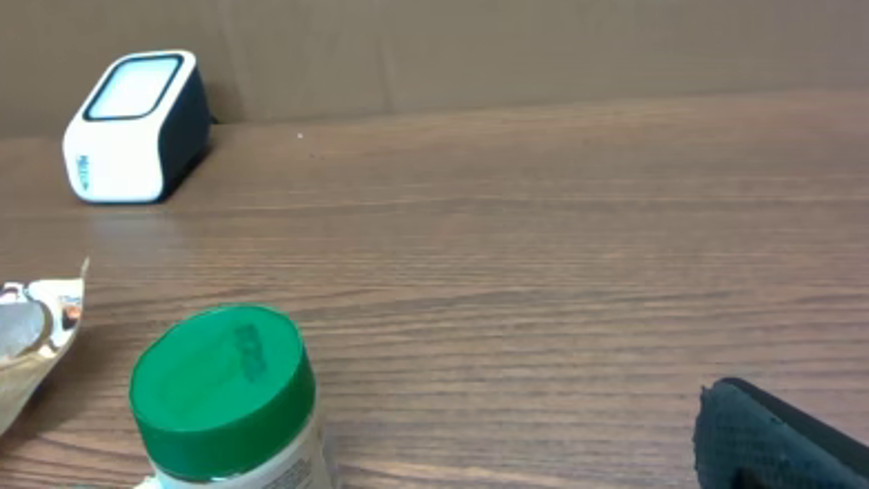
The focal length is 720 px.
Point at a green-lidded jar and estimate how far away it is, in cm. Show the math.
Position in the image: (223, 376)
Edge pixels: (150, 457), (319, 415)
Size in pixels = sqrt((319 - 150)^2 + (457 - 415)^2) = 174 px
True size ≈ 6.0 cm
Depth = focal length * true size / size in pixels = 720 * 6.0 / 174 = 24.8 cm
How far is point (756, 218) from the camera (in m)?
0.421
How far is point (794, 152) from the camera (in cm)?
47.9
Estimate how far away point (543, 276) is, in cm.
41.0
